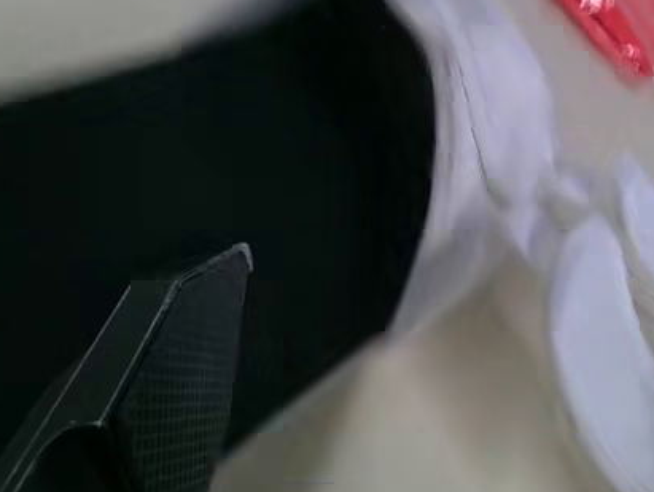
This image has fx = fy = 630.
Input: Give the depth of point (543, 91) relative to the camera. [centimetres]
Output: roughly 12.9 cm
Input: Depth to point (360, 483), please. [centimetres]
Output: roughly 14.6 cm
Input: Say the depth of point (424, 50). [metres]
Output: roughly 0.115 m
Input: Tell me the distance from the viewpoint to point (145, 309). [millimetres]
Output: roughly 75 mm
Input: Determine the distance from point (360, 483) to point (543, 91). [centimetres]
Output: roughly 9.8 cm
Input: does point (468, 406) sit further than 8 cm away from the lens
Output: yes
